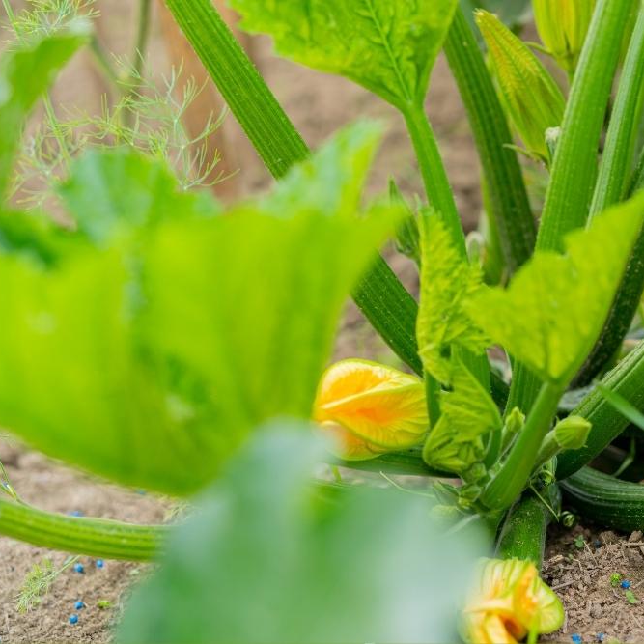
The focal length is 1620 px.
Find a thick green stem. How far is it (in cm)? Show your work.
Position in the image: (490, 145)
Opposite edges: (456, 13), (523, 263)
Size in the image = √((523 − 456)² + (263 − 13)²) = 259 px
Real size ≈ 15.6 cm
Depth = focal length × real size / size in the image = 1620 × 15.6 / 259 = 97.6 cm
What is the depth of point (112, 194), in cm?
65.8
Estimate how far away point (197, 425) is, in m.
0.632
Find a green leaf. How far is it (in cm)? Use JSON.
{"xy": [564, 294], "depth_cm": 64.8}
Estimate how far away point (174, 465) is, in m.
0.631
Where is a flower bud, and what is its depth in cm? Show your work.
Position in the image: (522, 85)
Opposite edges: (488, 12), (547, 158)
Size in the image = √((547 − 488)² + (158 − 12)²) = 157 px
Real size ≈ 8.9 cm
Depth = focal length × real size / size in the image = 1620 × 8.9 / 157 = 91.8 cm
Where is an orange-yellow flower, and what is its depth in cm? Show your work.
Position in the image: (370, 409)
Opposite edges: (316, 395), (427, 423)
Size in the image = √((427 − 316)² + (423 − 395)²) = 114 px
Real size ≈ 5.7 cm
Depth = focal length × real size / size in the image = 1620 × 5.7 / 114 = 81.0 cm
